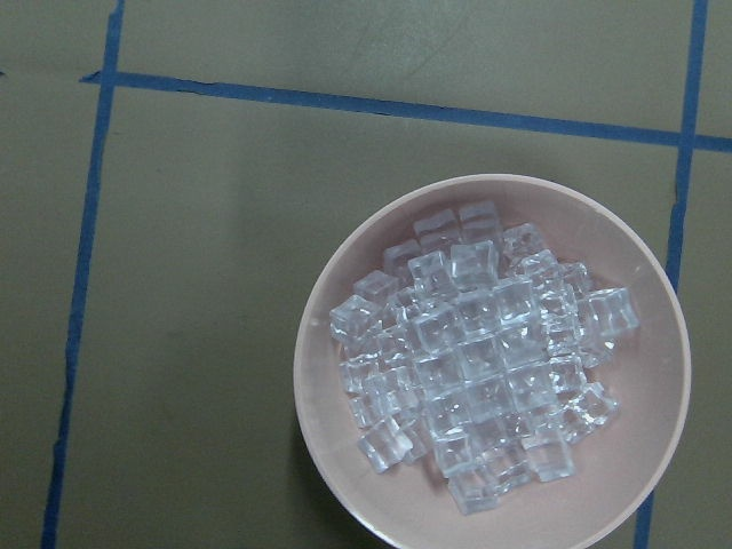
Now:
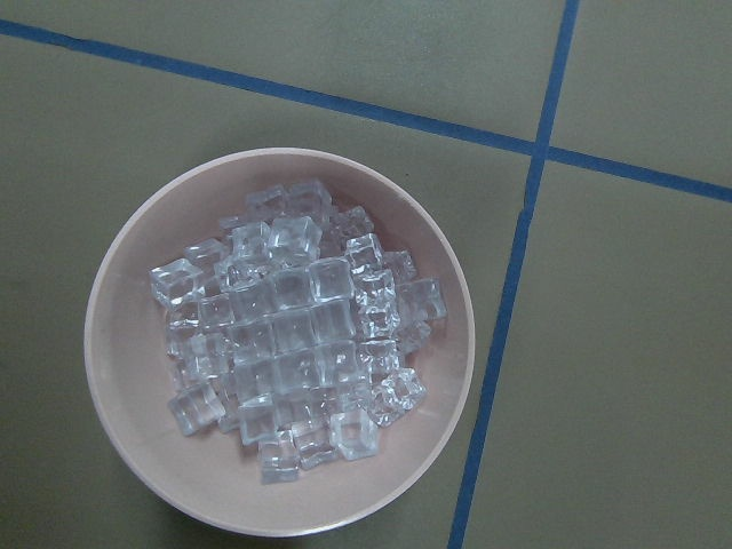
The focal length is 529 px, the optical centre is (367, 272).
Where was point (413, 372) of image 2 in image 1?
[600, 386]
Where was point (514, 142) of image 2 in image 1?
[659, 135]
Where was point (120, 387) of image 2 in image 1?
[324, 433]
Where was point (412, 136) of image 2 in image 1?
[553, 141]
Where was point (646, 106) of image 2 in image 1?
out of view
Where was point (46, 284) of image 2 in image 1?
[204, 331]
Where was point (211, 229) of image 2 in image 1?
[375, 261]
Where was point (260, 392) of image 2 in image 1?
[451, 423]
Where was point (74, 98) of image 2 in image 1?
[211, 143]
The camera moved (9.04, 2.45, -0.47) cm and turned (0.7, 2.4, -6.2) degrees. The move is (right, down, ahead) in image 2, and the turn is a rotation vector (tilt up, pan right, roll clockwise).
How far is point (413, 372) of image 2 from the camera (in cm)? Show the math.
Match in image 1: (600, 386)
Lens distortion: small
Without the rotation = (600, 386) rotated by (-0.7, -2.4, 6.2) degrees = (561, 414)
Shift in x = 561 − 413 = 148 px
Pixels from centre = 561 − 367 = 194 px
Depth = (focal length × move right − pixels from centre × move ahead) / shift = (529 × 9.04 − 194 × (-0.47)) / 148 = (4782.16 − (-91.18)) / 148 = 4873.34 / 148 = 32.9 cm
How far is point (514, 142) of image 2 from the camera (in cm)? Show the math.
Match in image 1: (659, 135)
Lens distortion: small
Without the rotation = (659, 135) rotated by (-0.7, -2.4, 6.2) degrees = (642, 175)
Shift in x = 642 − 514 = 128 px
Pixels from centre = 642 − 367 = 275 px
Depth = (focal length × move right − pixels from centre × move ahead) / shift = (529 × 9.04 − 275 × (-0.47)) / 128 = (4782.16 − (-129.25)) / 128 = 4911.41 / 128 = 38.4 cm
